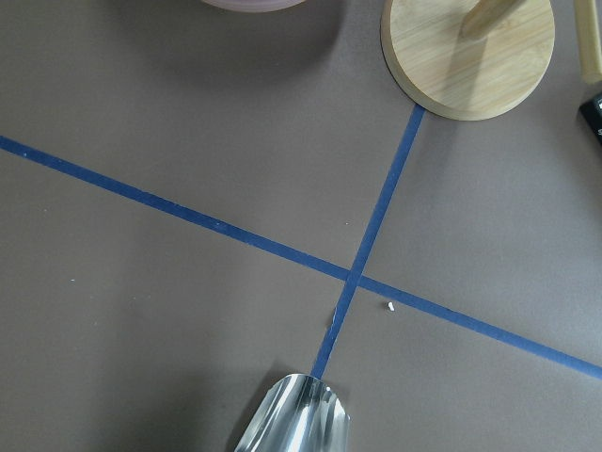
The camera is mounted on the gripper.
Find the depth of the surface at x=405, y=264. Answer in m. Answer: 0.372 meters
The surface at x=23, y=54 is how far from the camera, in m? Answer: 0.352 meters
Estimate the camera's range to the surface at x=2, y=280. Answer in m. Answer: 0.349 meters
What distance is the surface at x=302, y=216 from the camera at, in m? Answer: 0.366 meters
distance camera the surface at x=386, y=282
Answer in m. Answer: 0.370 meters
In this picture, how far from the camera is the surface at x=139, y=304, in m? Answer: 0.356 meters
Distance of the surface at x=540, y=408 from the lens, in m? Answer: 0.378 meters
